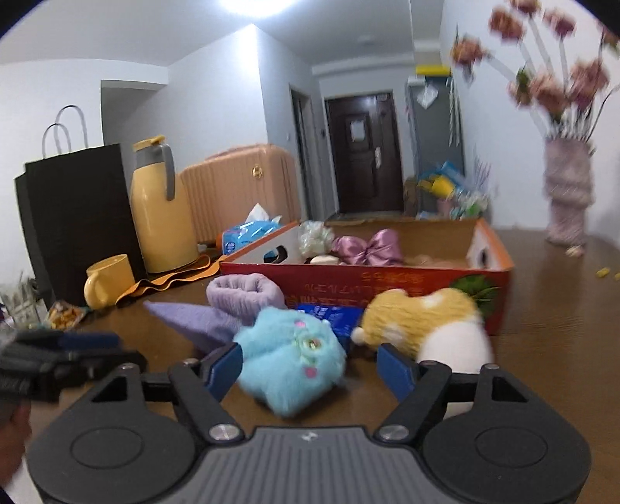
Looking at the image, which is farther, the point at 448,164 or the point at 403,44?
the point at 403,44

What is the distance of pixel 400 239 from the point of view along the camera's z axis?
0.469 metres

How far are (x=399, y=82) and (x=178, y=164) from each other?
3.611m

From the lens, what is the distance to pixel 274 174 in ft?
2.102

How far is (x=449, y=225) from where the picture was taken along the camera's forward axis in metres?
0.425

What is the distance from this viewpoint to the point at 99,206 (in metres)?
0.486

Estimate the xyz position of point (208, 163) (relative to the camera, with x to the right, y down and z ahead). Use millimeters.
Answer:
(-264, -300, 665)

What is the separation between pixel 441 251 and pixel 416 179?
282.0cm

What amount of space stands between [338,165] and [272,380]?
4961 millimetres

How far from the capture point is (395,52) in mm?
3230

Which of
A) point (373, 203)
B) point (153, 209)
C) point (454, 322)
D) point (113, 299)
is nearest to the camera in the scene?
point (454, 322)

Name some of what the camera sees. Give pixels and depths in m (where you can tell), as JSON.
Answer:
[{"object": "pink suitcase", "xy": [240, 186], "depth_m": 0.663}, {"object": "red cardboard box", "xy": [388, 281], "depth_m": 0.270}, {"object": "lavender fuzzy band", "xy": [244, 293]}, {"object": "yellow thermos", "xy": [161, 209], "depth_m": 0.562}, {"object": "brown table", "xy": [550, 349], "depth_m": 0.203}, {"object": "pink satin bow", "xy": [368, 248], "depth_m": 0.434}]

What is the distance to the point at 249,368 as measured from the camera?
0.677 feet

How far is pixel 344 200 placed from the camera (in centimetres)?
489.0

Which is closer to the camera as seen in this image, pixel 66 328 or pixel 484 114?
pixel 66 328

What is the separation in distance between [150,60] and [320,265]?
386.8 centimetres

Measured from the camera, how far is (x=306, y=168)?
3.843m

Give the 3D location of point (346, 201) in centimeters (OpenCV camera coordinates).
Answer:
(62.1, -137.4, 488.4)
